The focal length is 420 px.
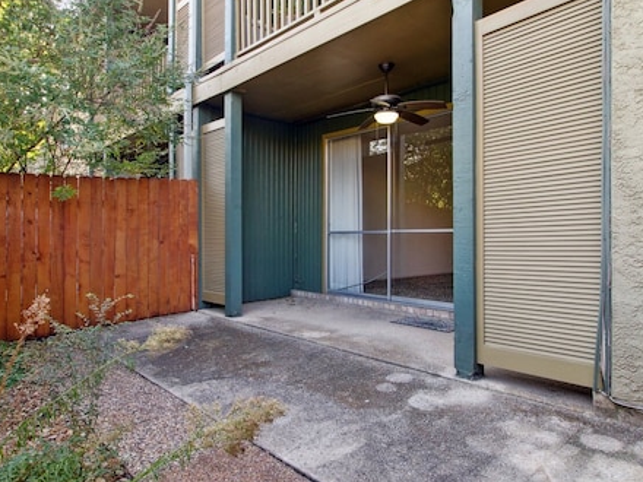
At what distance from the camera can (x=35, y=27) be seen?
14.8ft

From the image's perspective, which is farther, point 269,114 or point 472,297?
point 269,114

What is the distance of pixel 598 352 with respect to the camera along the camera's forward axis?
257 centimetres

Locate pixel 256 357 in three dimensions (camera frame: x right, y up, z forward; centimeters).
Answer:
(-57, -101, 366)

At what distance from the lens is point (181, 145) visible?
20.0 feet

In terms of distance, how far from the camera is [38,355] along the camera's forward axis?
3670mm

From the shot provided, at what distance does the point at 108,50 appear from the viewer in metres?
4.76

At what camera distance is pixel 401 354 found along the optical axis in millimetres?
3701

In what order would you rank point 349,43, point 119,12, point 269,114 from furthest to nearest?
point 269,114 > point 119,12 > point 349,43

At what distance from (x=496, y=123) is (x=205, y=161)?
12.8 ft

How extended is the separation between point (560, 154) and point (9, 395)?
3.95 meters

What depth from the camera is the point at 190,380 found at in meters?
3.09

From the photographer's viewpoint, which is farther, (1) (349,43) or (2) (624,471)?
(1) (349,43)

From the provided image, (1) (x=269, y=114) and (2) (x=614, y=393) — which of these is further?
(1) (x=269, y=114)

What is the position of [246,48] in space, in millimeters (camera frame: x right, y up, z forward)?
(-911, 2306, 5102)

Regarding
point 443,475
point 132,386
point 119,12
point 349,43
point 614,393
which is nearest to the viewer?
point 443,475

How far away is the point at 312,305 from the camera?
6090mm

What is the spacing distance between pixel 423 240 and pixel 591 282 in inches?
171

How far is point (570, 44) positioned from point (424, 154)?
3.57 metres

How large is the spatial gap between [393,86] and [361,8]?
1.76 m

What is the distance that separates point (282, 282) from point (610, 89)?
5036 millimetres

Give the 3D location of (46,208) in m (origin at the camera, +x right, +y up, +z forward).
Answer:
(-2.95, 0.35, 4.43)

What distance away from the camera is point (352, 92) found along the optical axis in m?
5.60
